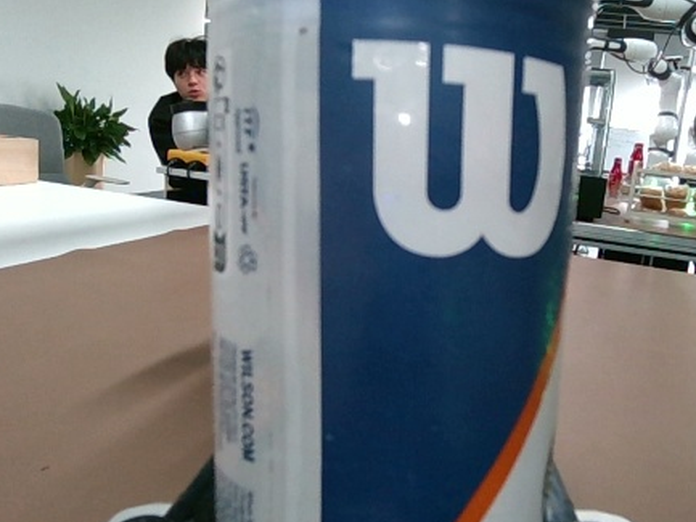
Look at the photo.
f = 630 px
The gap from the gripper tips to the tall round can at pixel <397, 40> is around 12.3 centimetres.
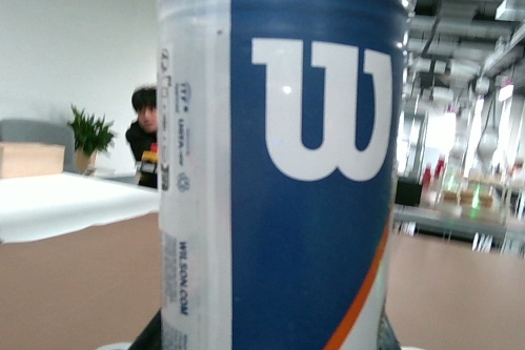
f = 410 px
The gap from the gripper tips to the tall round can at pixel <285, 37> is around 12.4 centimetres.
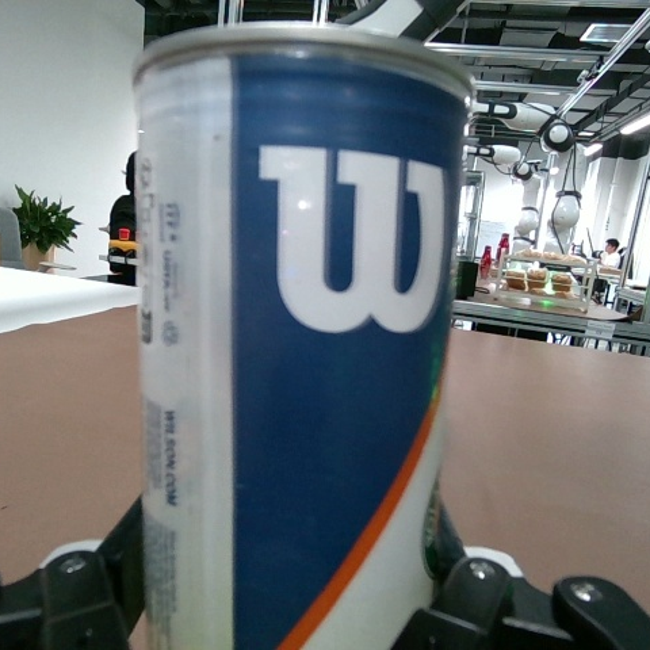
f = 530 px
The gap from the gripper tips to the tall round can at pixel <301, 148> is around 12.5 centimetres.
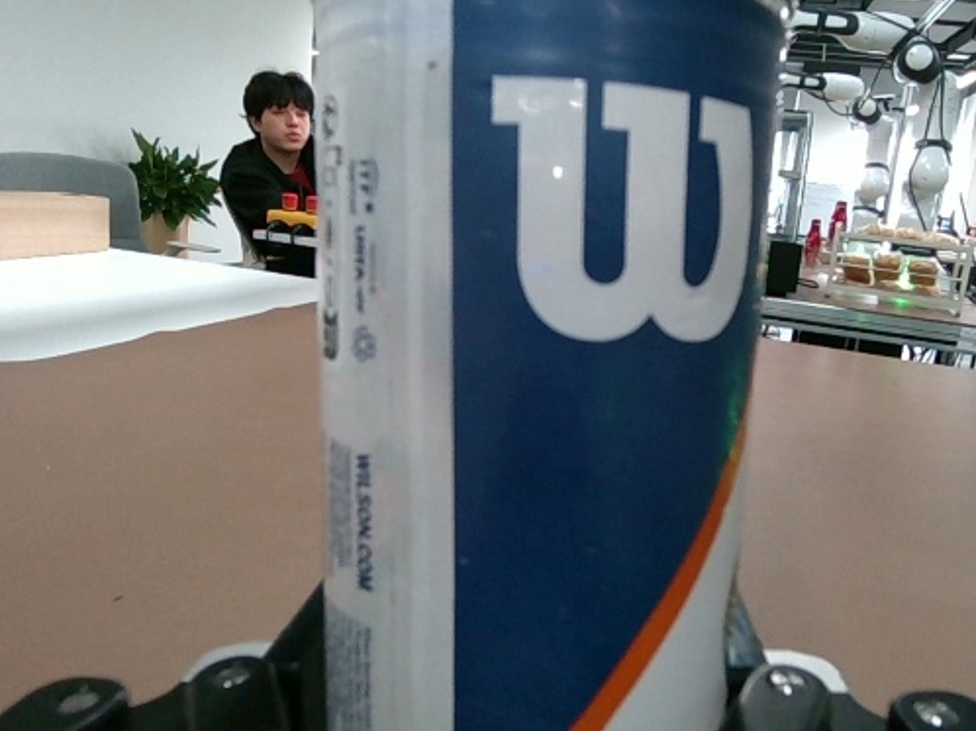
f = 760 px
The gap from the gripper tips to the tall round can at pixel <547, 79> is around 12.6 centimetres.
